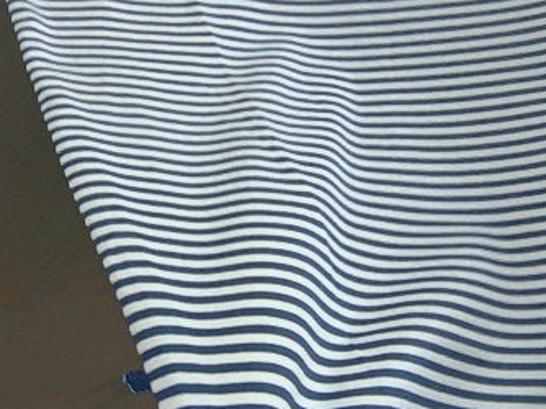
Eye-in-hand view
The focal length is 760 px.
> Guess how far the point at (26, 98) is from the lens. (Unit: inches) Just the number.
12.4
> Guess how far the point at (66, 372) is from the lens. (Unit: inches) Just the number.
11.9
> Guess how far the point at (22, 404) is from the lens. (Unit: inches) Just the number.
11.6
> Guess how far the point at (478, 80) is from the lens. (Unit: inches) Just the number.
15.0
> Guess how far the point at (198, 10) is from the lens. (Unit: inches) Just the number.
13.9
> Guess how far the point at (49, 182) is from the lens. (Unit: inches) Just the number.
12.4
